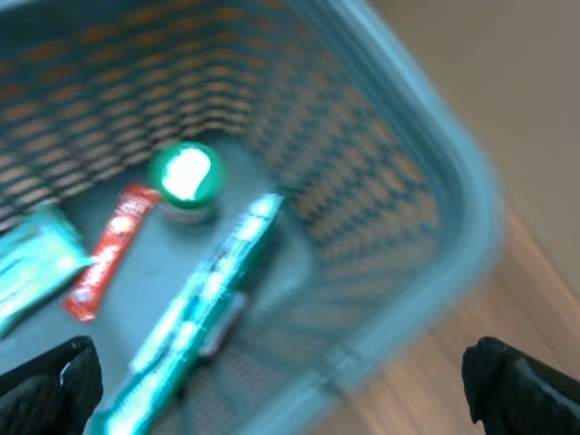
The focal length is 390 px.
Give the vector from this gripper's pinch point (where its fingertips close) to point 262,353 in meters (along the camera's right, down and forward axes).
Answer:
(-0.023, 0.084, 0.245)

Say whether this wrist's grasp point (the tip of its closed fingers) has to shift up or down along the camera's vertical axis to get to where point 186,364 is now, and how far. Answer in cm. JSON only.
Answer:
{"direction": "down", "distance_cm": 9.3}

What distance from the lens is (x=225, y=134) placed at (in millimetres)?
475

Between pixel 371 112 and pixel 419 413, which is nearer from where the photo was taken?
pixel 371 112

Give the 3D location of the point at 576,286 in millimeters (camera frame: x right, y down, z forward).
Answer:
(441, 107, 596)

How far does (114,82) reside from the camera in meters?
0.310

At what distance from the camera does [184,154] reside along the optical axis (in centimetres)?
38.4

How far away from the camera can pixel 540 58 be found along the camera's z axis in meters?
0.482

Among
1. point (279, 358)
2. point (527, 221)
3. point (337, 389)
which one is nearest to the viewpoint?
point (337, 389)

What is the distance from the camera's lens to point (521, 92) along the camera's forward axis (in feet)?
1.717

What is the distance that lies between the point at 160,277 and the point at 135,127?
0.162 metres

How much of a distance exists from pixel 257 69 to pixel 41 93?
0.177 metres

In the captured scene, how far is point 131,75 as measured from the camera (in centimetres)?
31.4

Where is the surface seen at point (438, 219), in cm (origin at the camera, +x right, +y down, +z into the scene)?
(10.5, 0.1, 27.7)

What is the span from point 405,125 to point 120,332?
0.343 metres

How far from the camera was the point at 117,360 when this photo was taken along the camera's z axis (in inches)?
15.68

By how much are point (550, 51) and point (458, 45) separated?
0.424 feet

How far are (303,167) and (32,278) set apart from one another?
11.30 inches

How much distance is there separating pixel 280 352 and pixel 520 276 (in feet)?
1.484

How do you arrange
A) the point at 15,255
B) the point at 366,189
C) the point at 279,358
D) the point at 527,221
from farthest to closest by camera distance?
the point at 527,221 → the point at 15,255 → the point at 366,189 → the point at 279,358

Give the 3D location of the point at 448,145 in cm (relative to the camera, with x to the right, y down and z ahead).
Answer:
(10.5, -4.8, 26.0)

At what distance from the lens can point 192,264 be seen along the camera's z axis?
0.443 metres

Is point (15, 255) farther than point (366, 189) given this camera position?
Yes

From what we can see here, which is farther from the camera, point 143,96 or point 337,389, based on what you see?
point 143,96

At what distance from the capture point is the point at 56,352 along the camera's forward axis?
81 mm

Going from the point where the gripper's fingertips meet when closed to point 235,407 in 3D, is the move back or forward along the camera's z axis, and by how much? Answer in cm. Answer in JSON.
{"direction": "forward", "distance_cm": 15.7}

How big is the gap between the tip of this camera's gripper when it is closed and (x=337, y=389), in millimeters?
136
